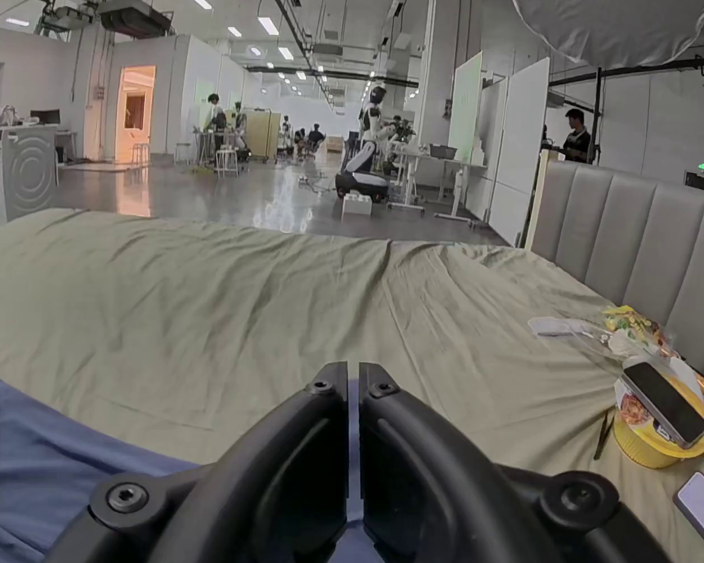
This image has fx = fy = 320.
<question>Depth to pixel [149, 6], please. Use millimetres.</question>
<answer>Roughly 3878 millimetres</answer>
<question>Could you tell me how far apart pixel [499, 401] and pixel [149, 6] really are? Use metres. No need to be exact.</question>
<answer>Roughly 7.85 metres</answer>
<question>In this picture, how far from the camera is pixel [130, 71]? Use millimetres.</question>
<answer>Roughly 5031 millimetres</answer>
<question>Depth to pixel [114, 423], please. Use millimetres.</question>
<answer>Roughly 279 millimetres</answer>
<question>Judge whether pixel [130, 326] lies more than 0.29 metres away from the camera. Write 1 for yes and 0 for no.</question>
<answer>1</answer>
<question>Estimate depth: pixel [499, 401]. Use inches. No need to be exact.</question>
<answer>Roughly 16 inches</answer>
